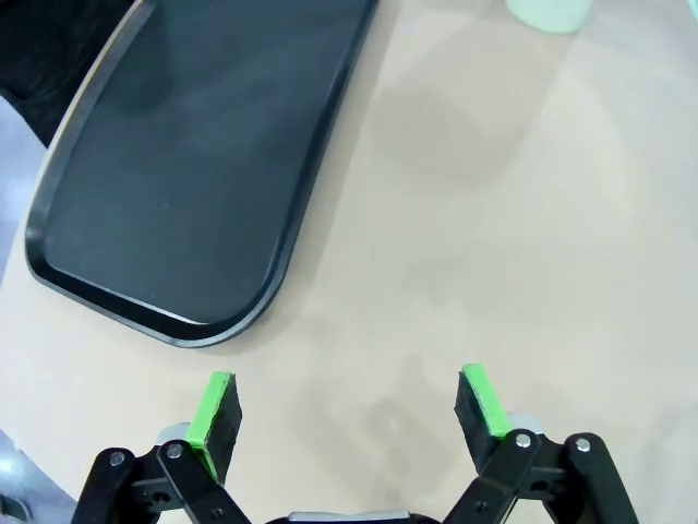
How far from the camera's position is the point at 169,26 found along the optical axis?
0.988 ft

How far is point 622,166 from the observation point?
0.643 feet

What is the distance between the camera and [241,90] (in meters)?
0.258

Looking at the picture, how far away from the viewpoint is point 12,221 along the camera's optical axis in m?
1.558

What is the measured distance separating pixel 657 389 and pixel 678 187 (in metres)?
0.127

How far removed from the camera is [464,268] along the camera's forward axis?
0.666 ft

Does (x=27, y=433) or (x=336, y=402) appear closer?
(x=336, y=402)

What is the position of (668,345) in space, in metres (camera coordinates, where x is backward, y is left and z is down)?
(-0.168, -0.181, 0.043)

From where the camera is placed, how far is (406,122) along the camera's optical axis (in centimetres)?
22.9

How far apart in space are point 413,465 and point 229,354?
0.120 meters

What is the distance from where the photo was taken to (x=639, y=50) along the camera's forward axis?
0.209m

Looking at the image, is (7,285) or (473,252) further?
(7,285)

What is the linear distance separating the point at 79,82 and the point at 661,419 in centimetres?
65.7

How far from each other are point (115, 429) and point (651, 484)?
34.2 centimetres

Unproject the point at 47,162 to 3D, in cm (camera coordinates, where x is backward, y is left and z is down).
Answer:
(-29.4, 29.3, -10.4)

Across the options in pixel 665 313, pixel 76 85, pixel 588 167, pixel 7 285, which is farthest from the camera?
pixel 76 85

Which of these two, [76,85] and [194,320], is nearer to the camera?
[194,320]

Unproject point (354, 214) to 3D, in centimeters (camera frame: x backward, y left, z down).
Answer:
(-22.2, -0.4, -3.1)

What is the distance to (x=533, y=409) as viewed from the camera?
0.586 feet

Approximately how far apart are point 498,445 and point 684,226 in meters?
0.202

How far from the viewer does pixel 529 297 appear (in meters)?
0.192

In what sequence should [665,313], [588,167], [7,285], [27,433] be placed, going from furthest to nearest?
1. [7,285]
2. [27,433]
3. [588,167]
4. [665,313]

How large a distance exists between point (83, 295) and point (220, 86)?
7.23 inches
